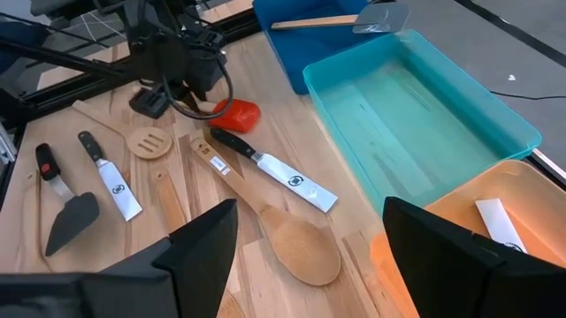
remaining gripper advance to the orange bin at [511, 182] (cm): 18.4
remaining gripper advance to the black-handled knife at [221, 135] (cm): 34.9
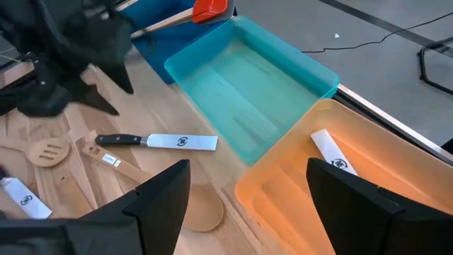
remaining gripper advance to the orange bin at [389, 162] (cm): 17.8
remaining gripper advance to the utensil handle at [92, 149] (cm): 29.1
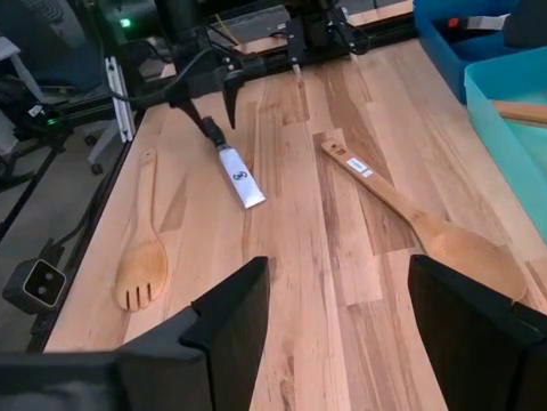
remaining gripper advance to the wooden spoon at [454, 244] (cm): 22.4
